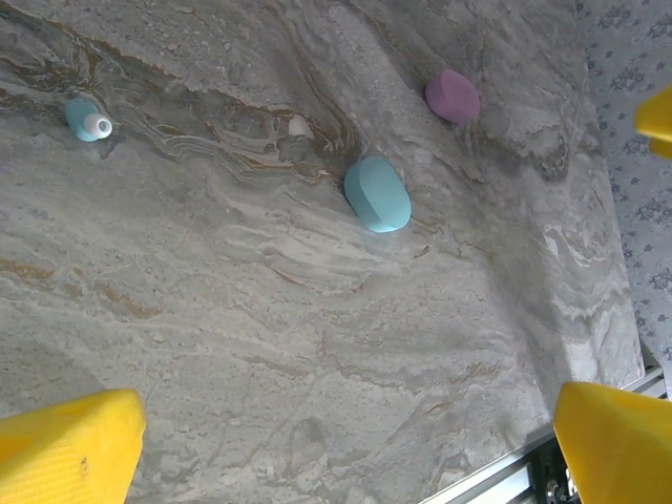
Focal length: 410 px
### On which side of the light blue earbud @ (86, 119), right or left as the camera sees it, should a brace go so it doesn't tip when the gripper pulls it sideways?
right

### If the gripper closed right now aiming at the light blue earbud @ (86, 119), on which side of the light blue earbud @ (86, 119), from the camera's view, would the gripper close, right or left?
right

